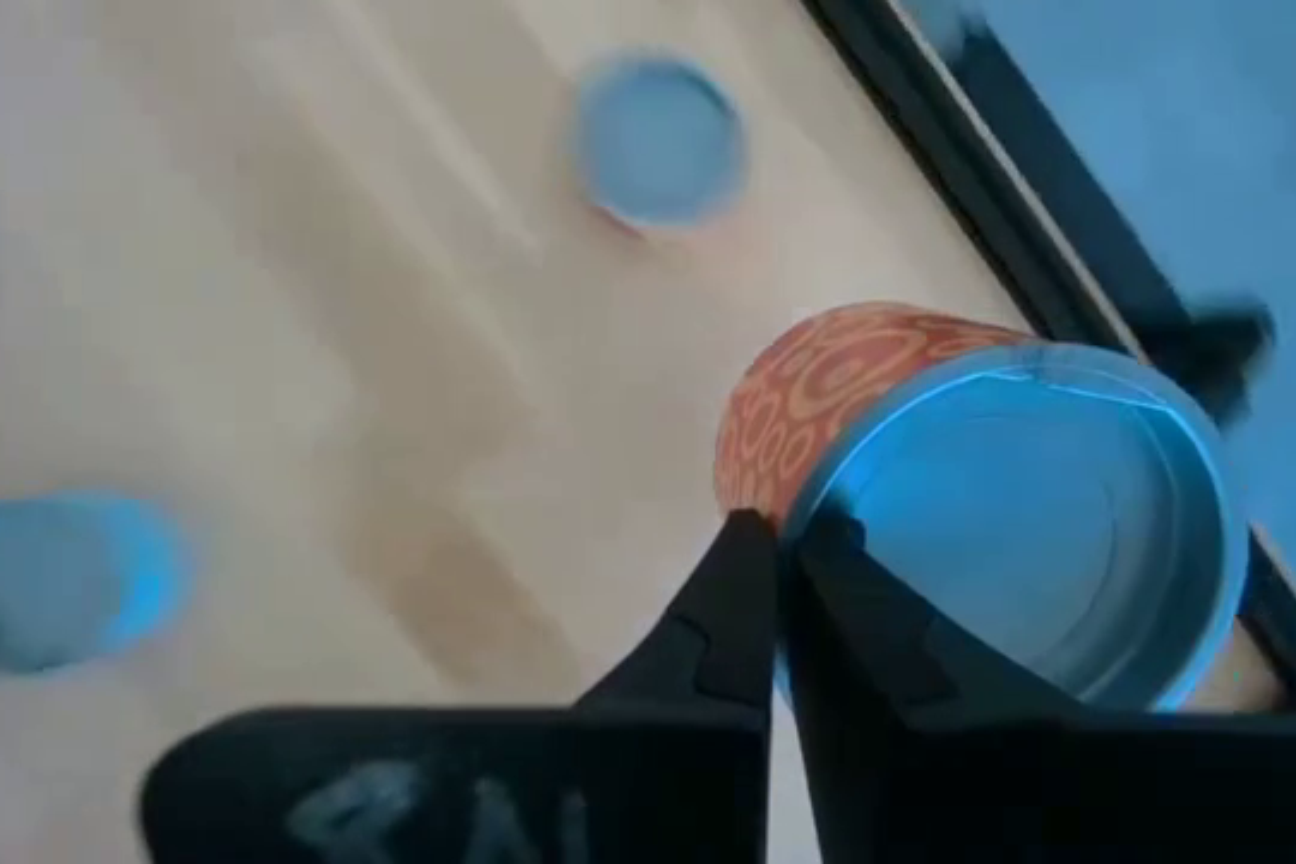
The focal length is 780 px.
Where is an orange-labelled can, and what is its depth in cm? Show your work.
Location: (982, 529)
Edges: (763, 351), (1239, 597)
Size in the image = sqrt((1239 - 763)^2 + (597 - 351)^2) = 536 px
Physical size: about 8.1 cm
Distance = focal length * physical size / size in the image = 780 * 8.1 / 536 = 11.8 cm
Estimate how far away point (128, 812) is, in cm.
30.1
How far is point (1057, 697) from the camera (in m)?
0.06
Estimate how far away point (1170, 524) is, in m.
0.12
